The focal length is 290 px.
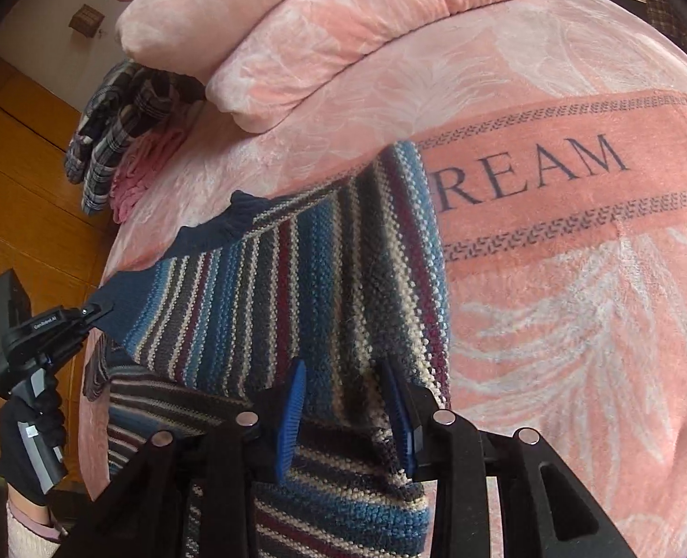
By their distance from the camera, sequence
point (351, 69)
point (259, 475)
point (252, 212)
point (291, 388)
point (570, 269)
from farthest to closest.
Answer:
point (351, 69) > point (252, 212) > point (570, 269) > point (291, 388) > point (259, 475)

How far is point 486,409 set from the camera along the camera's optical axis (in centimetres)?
12.5

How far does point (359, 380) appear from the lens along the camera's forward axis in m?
0.14

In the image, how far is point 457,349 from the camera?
0.15 m

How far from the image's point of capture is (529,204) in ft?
0.50

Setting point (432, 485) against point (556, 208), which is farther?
point (556, 208)

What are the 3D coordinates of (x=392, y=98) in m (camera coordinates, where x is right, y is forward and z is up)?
(0.053, 0.265, 0.196)

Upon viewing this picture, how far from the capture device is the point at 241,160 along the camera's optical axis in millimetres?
376

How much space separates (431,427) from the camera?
7.4 centimetres

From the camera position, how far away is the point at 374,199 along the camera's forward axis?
0.17m

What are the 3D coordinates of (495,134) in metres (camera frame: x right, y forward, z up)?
(0.120, 0.183, 0.115)

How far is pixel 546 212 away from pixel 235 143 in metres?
0.45

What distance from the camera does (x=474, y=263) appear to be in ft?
0.52

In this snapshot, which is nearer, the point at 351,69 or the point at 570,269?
the point at 570,269

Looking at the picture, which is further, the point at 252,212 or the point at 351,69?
the point at 351,69

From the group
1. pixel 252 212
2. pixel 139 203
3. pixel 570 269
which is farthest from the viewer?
pixel 139 203

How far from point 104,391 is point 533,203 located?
65.2 cm

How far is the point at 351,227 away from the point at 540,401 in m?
0.15

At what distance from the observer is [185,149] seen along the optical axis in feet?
1.97

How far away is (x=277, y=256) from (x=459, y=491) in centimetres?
20.4

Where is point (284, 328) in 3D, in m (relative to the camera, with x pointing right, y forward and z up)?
(-0.040, 0.191, -0.034)

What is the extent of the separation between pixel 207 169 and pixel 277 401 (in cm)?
47.5

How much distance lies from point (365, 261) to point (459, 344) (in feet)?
0.23
